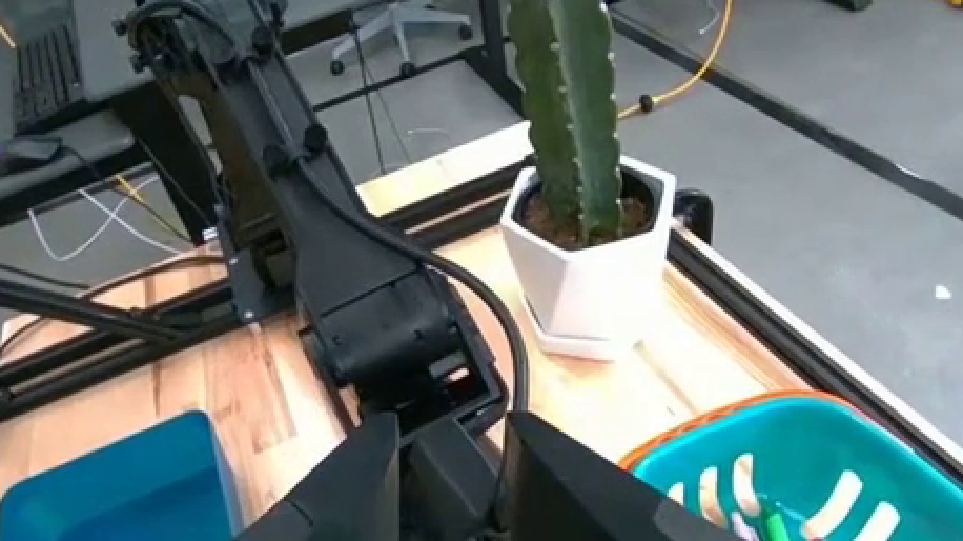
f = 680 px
<question>To aim at the basket at (900, 525), where should the TCP go, across and up or down? Give it in centimetres. Roughly is fine.</question>
<answer>right 30, then down 20</answer>
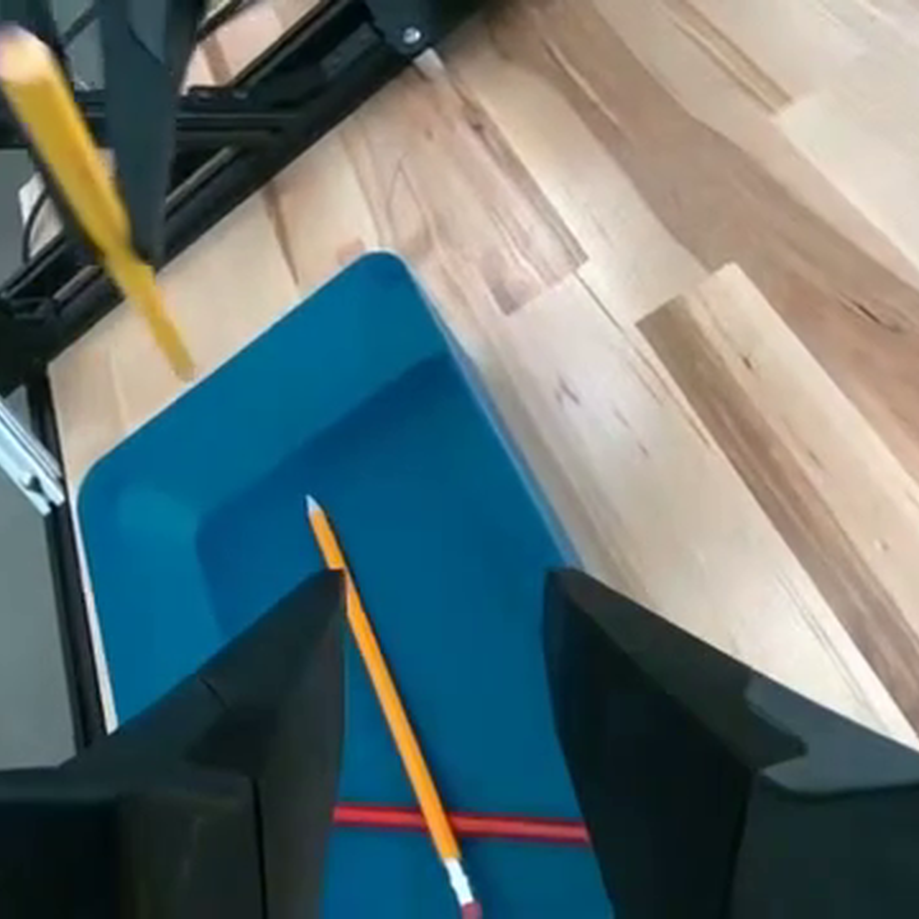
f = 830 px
<question>To aim at the yellow pencil at (368, 647), where should the TCP go, across and up or down? Give it in centimetres. Roughly is fine.</question>
<answer>left 1, then down 14</answer>
